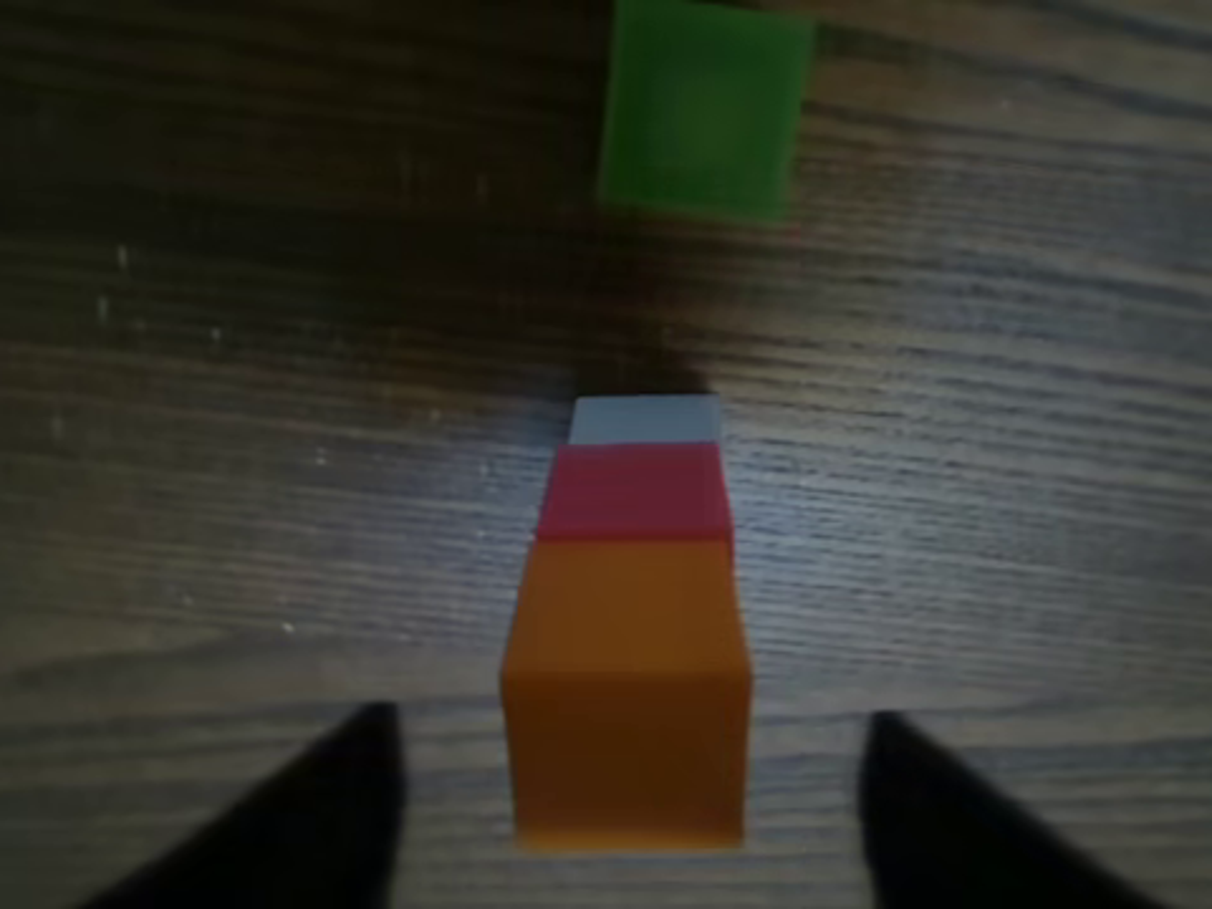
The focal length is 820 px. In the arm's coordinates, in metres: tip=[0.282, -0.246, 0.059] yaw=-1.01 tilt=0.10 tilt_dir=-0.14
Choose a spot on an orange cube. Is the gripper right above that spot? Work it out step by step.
Orange cube: pixel (624, 657)
Going straight down, the gripper lands at: (622, 759)
Error right in the picture ≈ 0.000 m
Error up in the picture ≈ 0.017 m
Picture right, in the arm's axes = (cos(yaw), sin(yaw)) = (cos(-1.01), sin(-1.01)) = (0.532, -0.847)
Picture up, in the arm's axes = (-sin(yaw), cos(yaw)) = (0.847, 0.532)
Move = error right × picture right + error up × picture up = 0.000 × (0.532, -0.847) + 0.017 × (0.847, 0.532) = (0.014, 0.009) m
Goal = tip + move = (0.282, -0.246) + (0.014, 0.009) = (0.296, -0.237) m
Distance to move = √(0.014² + 0.009²) = 0.017 m
Lined up (within 0.02 m)? 0.017 < 0.02, so yes
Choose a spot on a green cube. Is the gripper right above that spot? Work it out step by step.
Green cube: pixel (708, 61)
Going straight down, the gripper lands at: (622, 759)
Error right in the picture ≈ 0.012 m
Error up in the picture ≈ 0.077 m
Picture right, in the arm's axes = (cos(yaw), sin(yaw)) = (cos(-1.01), sin(-1.01)) = (0.532, -0.847)
Picture up, in the arm's axes = (-sin(yaw), cos(yaw)) = (0.847, 0.532)
Move = error right × picture right + error up × picture up = 0.012 × (0.532, -0.847) + 0.077 × (0.847, 0.532) = (0.072, 0.031) m
Goal = tip + move = (0.282, -0.246) + (0.072, 0.031) = (0.354, -0.215) m
Distance to move = √(0.072² + 0.031²) = 0.078 m
Lined up (within 0.02 m)? 0.078 ≥ 0.02, so no
